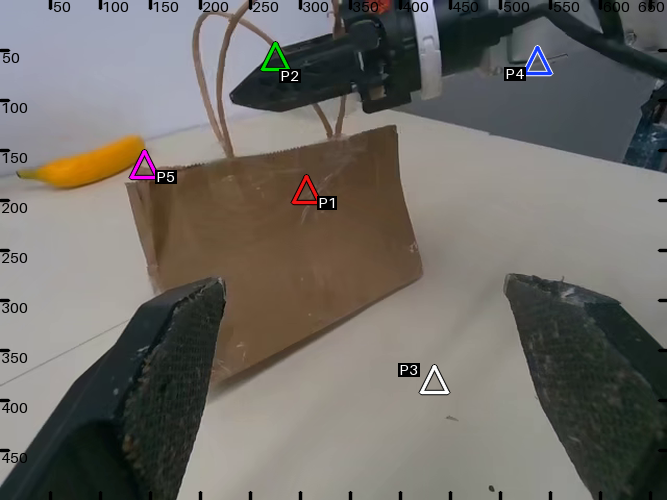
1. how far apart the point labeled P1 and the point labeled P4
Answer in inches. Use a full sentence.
Going straight from the point labeled P1 to the point labeled P4 covers 6.0 inches.
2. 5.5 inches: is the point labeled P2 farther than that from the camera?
Yes.
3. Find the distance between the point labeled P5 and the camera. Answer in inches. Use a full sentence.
In this image, the depth of the point labeled P5 is roughly 23.8 inches.
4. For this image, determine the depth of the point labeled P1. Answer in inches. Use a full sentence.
The z-distance from the camera to the point labeled P1 is 11.1 inches.
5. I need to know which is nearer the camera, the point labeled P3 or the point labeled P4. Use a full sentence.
Of the point labeled P3 and the point labeled P4, the one in front from the camera's view is the point labeled P4.
